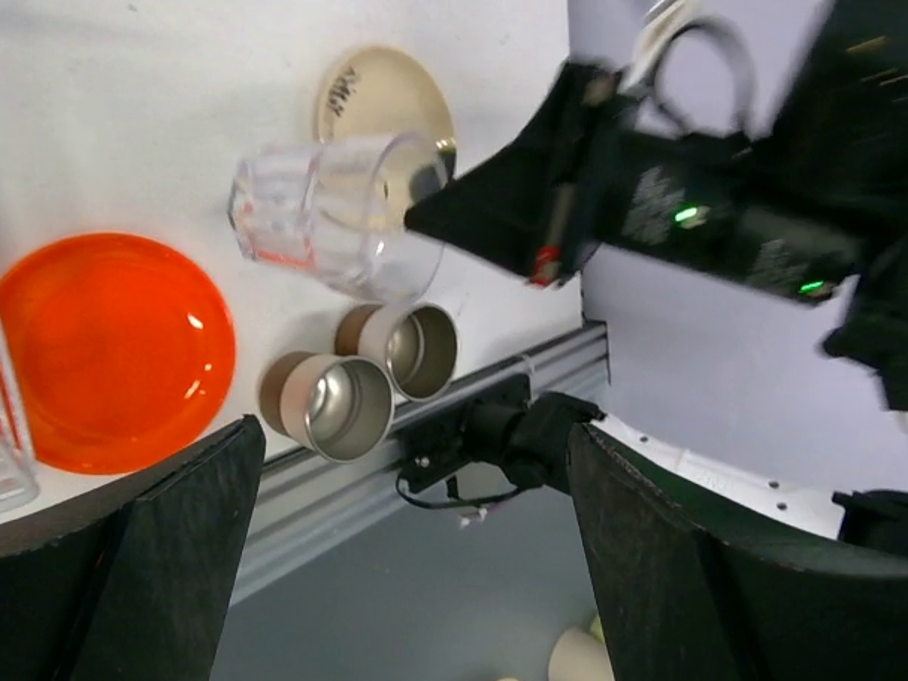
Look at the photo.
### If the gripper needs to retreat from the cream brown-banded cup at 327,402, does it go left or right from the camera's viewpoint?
right

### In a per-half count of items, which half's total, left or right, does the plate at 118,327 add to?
left

